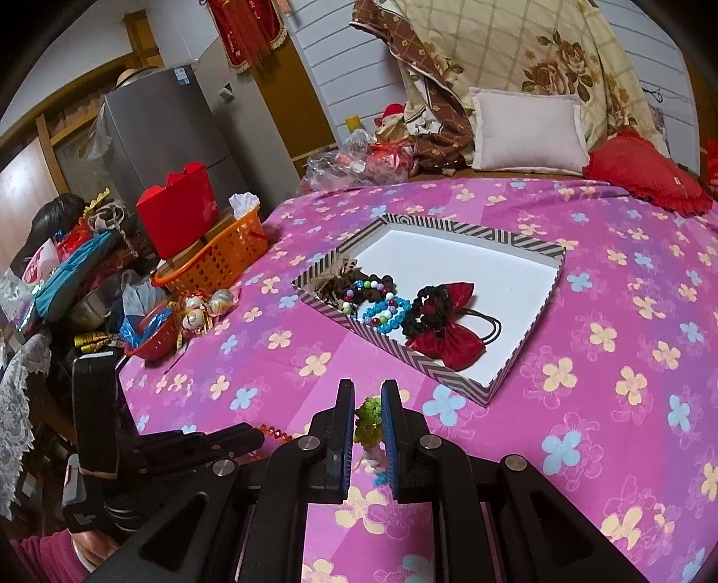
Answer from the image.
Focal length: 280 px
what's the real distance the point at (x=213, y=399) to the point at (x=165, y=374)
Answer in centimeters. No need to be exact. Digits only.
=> 20
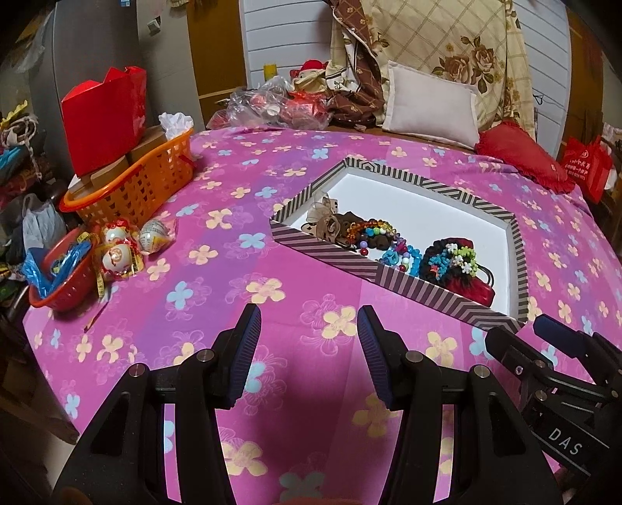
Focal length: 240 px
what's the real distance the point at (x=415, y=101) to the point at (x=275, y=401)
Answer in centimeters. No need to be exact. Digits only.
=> 102
